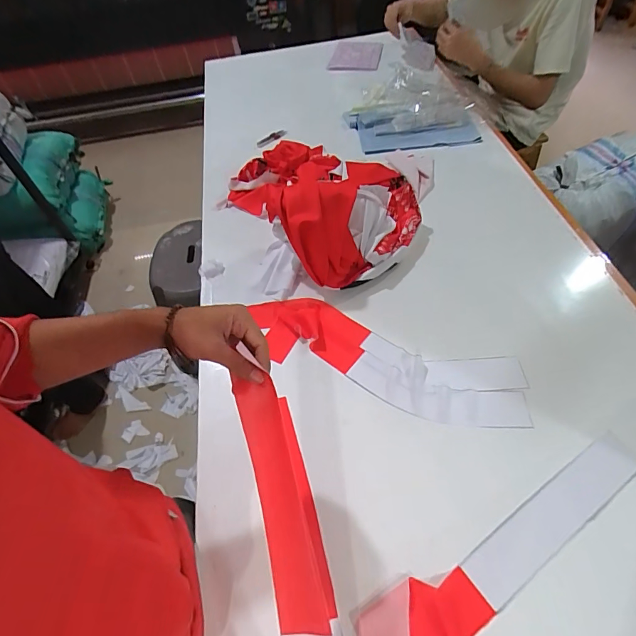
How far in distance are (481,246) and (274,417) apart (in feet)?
1.934

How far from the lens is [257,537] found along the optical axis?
0.530 meters

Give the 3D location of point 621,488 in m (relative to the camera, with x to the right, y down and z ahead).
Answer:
(0.407, 0.229, 0.533)

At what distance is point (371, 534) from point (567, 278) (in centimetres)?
57.3

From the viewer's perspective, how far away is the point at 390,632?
463 mm

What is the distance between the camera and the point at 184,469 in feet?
4.590

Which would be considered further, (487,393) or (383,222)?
(383,222)

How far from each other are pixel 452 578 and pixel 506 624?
0.070m

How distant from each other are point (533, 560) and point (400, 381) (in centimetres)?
28.5

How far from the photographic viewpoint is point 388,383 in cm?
65.0

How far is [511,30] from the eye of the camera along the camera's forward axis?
3.661 feet

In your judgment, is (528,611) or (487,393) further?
(487,393)

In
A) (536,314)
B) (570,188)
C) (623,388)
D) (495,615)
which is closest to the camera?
(495,615)

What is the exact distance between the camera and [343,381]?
2.169ft

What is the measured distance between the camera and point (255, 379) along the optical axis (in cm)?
42.4

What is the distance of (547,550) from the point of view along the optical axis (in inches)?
19.70

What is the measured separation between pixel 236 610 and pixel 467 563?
29.2 centimetres

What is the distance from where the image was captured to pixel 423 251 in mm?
799

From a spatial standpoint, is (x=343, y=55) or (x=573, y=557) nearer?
(x=573, y=557)

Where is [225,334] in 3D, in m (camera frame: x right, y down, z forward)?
(-0.101, 0.017, 0.433)

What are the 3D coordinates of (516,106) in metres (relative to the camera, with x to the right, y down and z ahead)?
(0.636, -0.677, 1.269)

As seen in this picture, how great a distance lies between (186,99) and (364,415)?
2.496m

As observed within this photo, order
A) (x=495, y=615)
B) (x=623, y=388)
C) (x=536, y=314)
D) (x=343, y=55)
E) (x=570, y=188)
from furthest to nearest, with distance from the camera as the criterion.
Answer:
(x=343, y=55), (x=570, y=188), (x=536, y=314), (x=623, y=388), (x=495, y=615)
